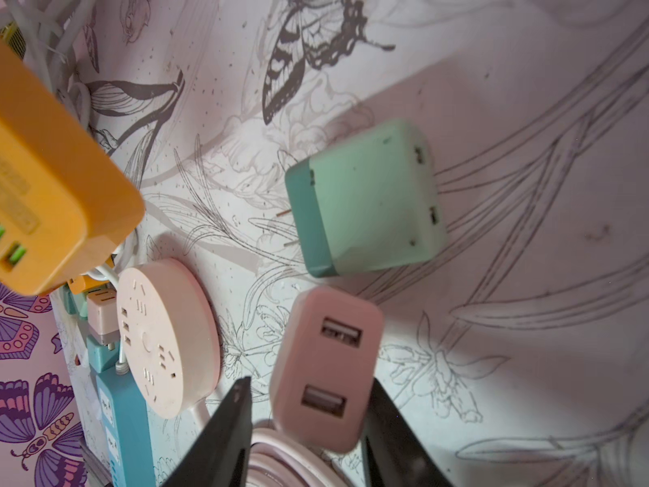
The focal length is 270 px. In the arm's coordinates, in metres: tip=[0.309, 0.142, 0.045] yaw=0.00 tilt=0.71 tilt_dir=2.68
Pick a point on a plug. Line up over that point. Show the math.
Plug: pixel (164, 311)
Where the gripper would land: (357, 346)
Offset right in the image: about -0.120 m
Offset up in the image: about -0.006 m (measured in the arm's xy plane; from this camera angle, the point appears above the landing spot)
Image right, in the arm's axes = (cos(yaw), sin(yaw)) = (cos(0.00), sin(0.00)) = (1.000, 0.000)
Image up, in the arm's axes = (-sin(yaw), cos(yaw)) = (0.000, 1.000)
Move = offset right * image right + offset up * image up = -0.120 * (1.000, 0.000) + (-0.006) * (0.000, 1.000) = (-0.120, -0.006) m
New position = tip + move = (0.309, 0.142) + (-0.120, -0.006) = (0.189, 0.136) m
Length of the move = sqrt((-0.120)^2 + (-0.006)^2) = 0.120 m
Already lined up (within 0.02 m)? 0.120 >= 0.02, so no
